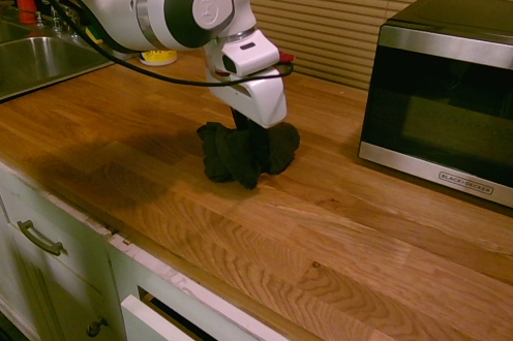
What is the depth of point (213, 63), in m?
0.571
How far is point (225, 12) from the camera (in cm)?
49.2
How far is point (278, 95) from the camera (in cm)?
54.2
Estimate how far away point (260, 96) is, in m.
0.531
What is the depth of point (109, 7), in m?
0.505
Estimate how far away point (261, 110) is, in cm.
53.8
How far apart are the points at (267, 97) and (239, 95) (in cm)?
7.0
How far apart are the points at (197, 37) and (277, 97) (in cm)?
13.6
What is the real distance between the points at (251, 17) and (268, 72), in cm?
8.5
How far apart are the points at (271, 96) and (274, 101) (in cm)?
0.9
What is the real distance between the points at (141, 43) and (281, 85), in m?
0.187
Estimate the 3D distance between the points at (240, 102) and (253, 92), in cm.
7.6
